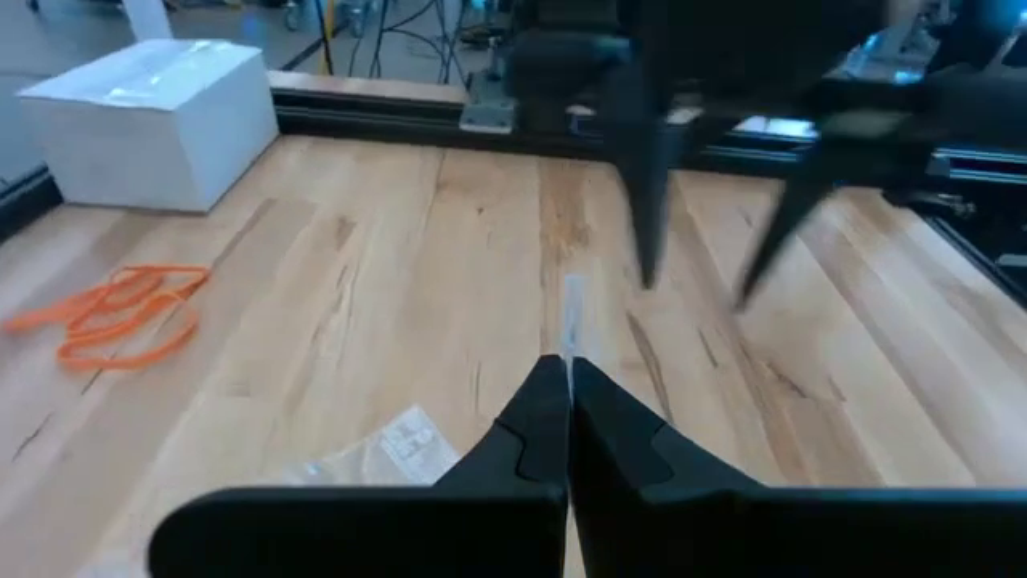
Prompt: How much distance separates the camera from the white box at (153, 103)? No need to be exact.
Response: around 34 centimetres

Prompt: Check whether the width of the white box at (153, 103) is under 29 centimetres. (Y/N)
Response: Y

